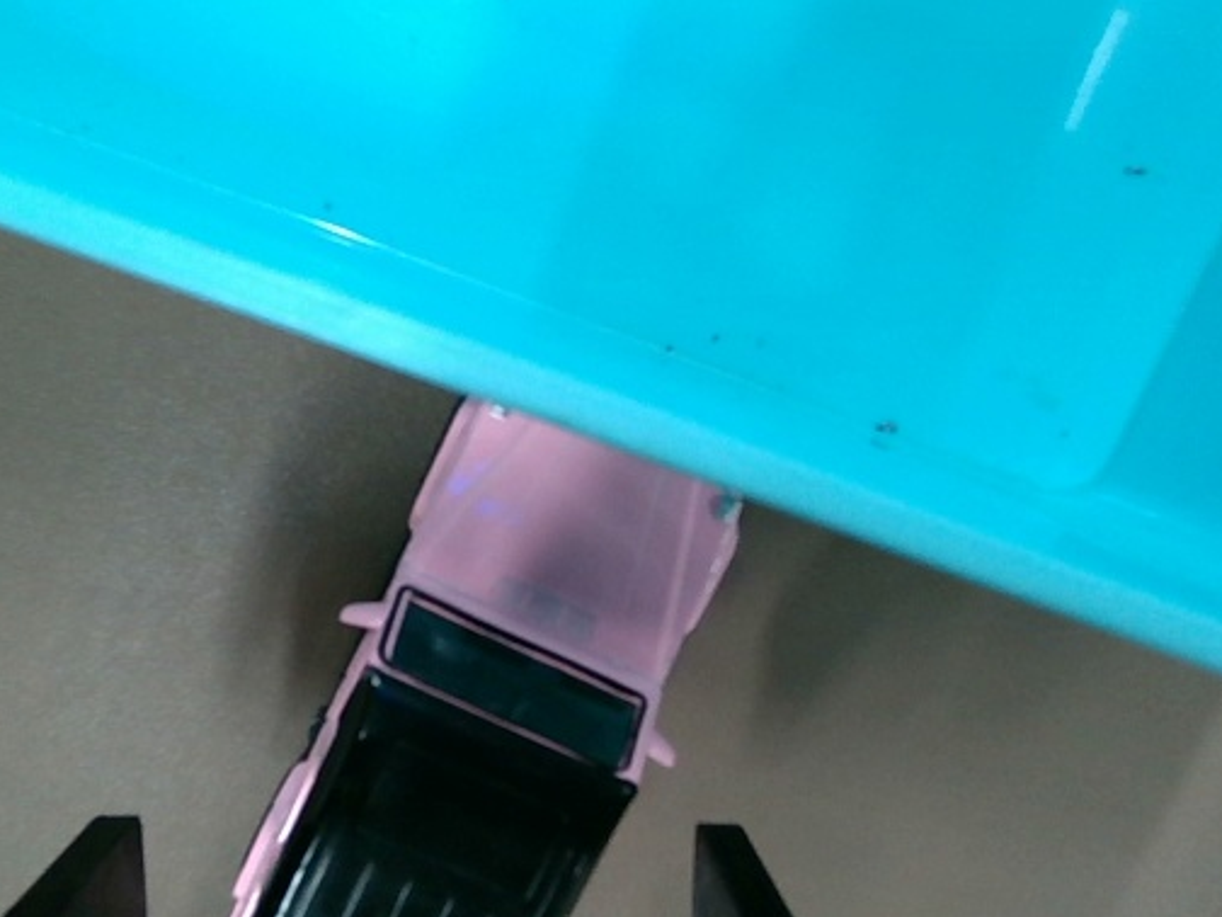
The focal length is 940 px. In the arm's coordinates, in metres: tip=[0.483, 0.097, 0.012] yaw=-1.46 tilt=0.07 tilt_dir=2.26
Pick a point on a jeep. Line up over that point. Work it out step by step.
Jeep: pixel (483, 813)
Spot straight below the gripper: (426, 840)
Offset right in the image ≈ 0.011 m
Offset up in the image ≈ 0.019 m
Image right, in the arm's axes = (cos(yaw), sin(yaw)) = (cos(-1.46), sin(-1.46)) = (0.111, -0.994)
Image up, in the arm's axes = (-sin(yaw), cos(yaw)) = (0.994, 0.111)
Move = offset right · image right + offset up · image up = 0.011 · (0.111, -0.994) + 0.019 · (0.994, 0.111) = (0.020, -0.009) m
New position = tip + move = (0.483, 0.097) + (0.020, -0.009) = (0.503, 0.088) m
Distance to move = √(0.020² + (-0.009)²) = 0.022 m
Lined up before the move (within 0.02 m)? 0.022 ≥ 0.02, so no
